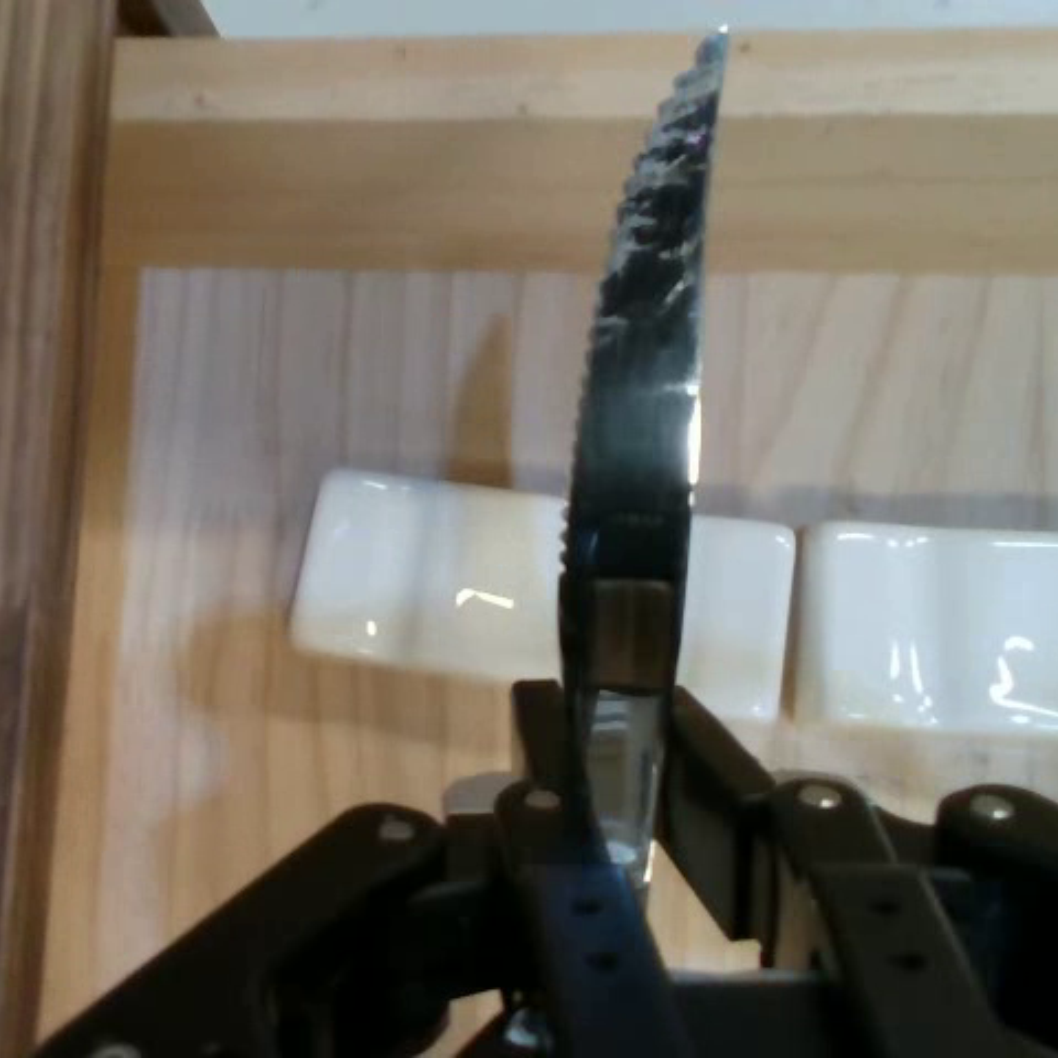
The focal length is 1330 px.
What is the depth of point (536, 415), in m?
0.31
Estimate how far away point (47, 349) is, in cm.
21.2
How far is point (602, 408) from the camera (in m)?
0.15
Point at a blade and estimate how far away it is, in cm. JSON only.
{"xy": [638, 430], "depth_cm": 14.5}
